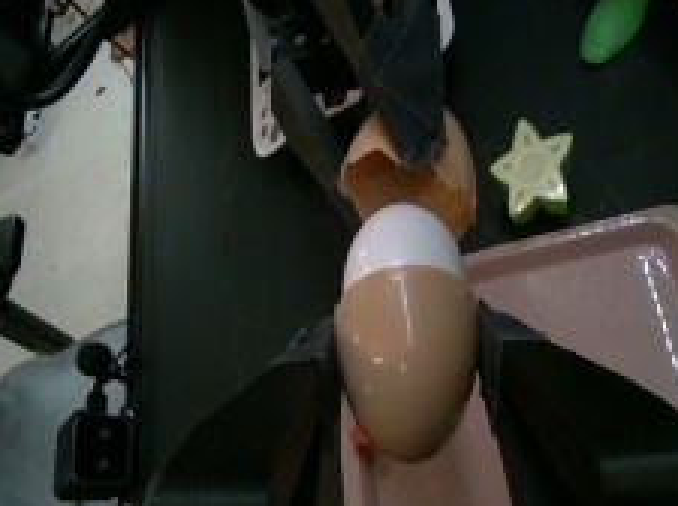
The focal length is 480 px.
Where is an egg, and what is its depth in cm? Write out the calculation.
Position in the image: (405, 317)
Edges: (335, 331), (474, 331)
Span in the image = 474 - 335 = 139 px
Actual span: about 3.6 cm
Depth = focal length * actual span / span in the image = 480 * 3.6 / 139 = 12.4 cm
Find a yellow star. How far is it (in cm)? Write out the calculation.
Position in the image: (531, 173)
Edges: (492, 169), (561, 175)
Span in the image = sqrt((561 - 492)^2 + (175 - 169)^2) = 69 px
Actual span: about 4.0 cm
Depth = focal length * actual span / span in the image = 480 * 4.0 / 69 = 27.8 cm
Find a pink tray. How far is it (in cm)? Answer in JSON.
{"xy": [643, 296], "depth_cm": 25.8}
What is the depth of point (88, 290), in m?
1.658
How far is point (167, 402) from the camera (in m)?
0.385
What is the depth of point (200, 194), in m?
0.447
